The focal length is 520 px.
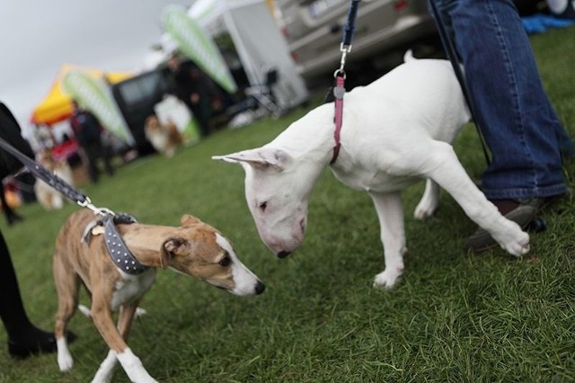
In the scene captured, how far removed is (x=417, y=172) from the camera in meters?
2.29

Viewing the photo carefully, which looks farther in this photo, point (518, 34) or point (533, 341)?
point (518, 34)

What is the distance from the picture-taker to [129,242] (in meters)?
2.56

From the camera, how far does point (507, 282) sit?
6.95 feet

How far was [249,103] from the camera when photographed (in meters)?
15.6

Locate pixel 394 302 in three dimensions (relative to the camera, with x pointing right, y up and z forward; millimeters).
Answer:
(489, -505, 2357)

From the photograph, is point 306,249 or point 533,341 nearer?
point 533,341

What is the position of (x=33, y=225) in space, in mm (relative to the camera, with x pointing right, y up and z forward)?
(-5329, -707, 10867)

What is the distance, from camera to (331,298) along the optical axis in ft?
8.94

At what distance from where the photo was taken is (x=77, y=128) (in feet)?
47.2

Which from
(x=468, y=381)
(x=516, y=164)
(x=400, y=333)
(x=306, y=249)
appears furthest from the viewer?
(x=306, y=249)

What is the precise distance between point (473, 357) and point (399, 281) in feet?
2.63

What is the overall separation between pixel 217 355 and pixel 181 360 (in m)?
0.20

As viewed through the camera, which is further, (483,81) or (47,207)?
(47,207)

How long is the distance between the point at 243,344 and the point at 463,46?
1822mm

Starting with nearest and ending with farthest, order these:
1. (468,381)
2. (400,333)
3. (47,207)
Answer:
(468,381) → (400,333) → (47,207)

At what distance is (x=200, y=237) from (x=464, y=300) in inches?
48.5

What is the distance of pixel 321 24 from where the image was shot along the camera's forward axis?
6828mm

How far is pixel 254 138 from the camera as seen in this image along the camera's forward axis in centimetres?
971

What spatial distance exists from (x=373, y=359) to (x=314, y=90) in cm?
935

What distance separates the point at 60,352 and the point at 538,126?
2854mm

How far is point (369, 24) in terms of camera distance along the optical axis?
6.33 metres

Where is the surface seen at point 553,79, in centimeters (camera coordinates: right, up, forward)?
(245, 103, 477)
